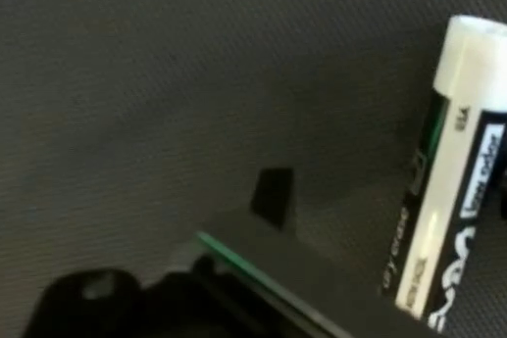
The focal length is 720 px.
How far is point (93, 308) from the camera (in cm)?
9.7
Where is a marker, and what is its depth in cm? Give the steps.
Location: (487, 50)
Edge pixels: (413, 158), (489, 183)
Size in the image = √((489 − 413)² + (183 − 158)²) = 80 px
Actual size ≈ 1.6 cm
Distance = focal length × actual size ÷ size in the image = 720 × 1.6 ÷ 80 = 14.4 cm
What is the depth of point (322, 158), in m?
0.17
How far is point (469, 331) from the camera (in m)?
0.18
